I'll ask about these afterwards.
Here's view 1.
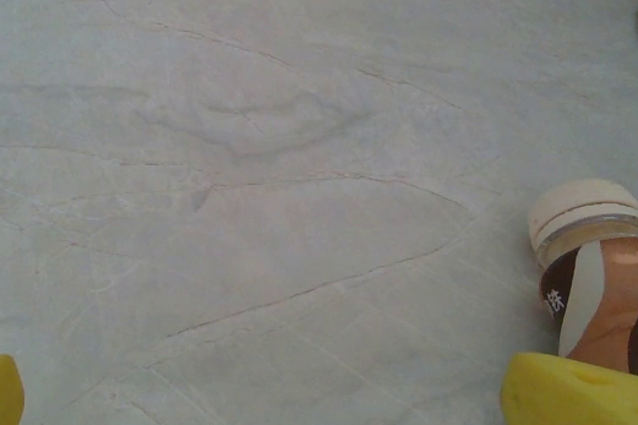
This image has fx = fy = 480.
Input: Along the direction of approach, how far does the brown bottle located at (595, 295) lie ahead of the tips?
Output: 35 mm
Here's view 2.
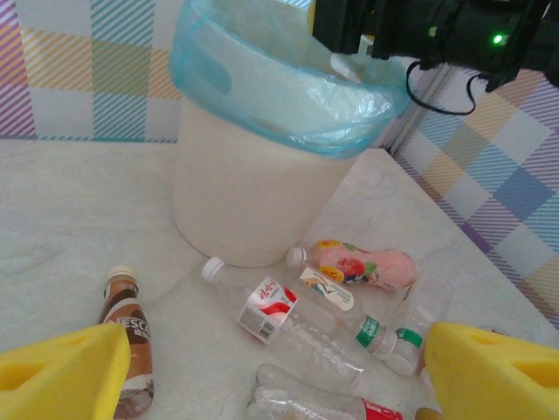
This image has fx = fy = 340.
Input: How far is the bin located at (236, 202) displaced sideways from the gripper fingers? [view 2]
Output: left: 45 mm
